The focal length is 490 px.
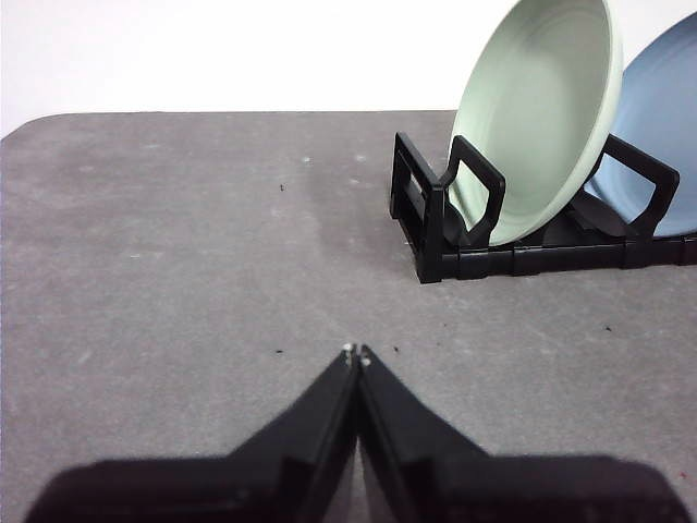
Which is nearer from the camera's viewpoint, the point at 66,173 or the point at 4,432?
the point at 4,432

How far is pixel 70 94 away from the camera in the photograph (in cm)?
69.3

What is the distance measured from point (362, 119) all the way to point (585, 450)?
561 millimetres

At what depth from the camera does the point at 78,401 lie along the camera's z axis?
0.871 feet

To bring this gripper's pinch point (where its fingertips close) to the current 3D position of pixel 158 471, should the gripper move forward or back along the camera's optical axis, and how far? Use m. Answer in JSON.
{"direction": "back", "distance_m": 0.077}

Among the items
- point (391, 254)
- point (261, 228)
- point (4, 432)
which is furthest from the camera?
point (261, 228)

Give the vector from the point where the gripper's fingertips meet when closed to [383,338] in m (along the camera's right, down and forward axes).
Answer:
(0.017, 0.022, 0.183)

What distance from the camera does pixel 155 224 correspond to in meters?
0.43

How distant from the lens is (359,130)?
671 mm

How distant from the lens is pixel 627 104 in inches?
18.14

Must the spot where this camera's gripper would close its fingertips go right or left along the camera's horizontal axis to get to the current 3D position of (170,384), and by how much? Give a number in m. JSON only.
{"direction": "left", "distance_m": 0.104}

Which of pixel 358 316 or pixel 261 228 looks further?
pixel 261 228

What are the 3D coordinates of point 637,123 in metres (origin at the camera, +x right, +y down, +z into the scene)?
(0.258, -0.127, 0.456)

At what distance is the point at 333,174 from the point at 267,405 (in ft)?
1.07

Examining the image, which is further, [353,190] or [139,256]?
[353,190]

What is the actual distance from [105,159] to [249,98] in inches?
9.70

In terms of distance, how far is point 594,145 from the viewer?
0.962 ft

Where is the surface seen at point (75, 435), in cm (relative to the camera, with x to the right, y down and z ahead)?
(-14.0, 8.6, 24.8)

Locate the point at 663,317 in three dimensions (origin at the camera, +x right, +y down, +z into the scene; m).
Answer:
(0.209, 0.038, 0.339)

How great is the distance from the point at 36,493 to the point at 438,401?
19.7 centimetres

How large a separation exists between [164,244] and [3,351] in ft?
0.46

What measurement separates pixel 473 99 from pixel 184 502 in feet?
1.50

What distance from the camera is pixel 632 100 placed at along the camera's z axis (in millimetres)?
460

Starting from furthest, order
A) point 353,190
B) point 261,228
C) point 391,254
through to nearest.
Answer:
1. point 353,190
2. point 261,228
3. point 391,254

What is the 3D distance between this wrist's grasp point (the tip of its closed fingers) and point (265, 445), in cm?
5.3

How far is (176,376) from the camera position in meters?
0.28

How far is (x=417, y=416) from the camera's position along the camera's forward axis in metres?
0.09
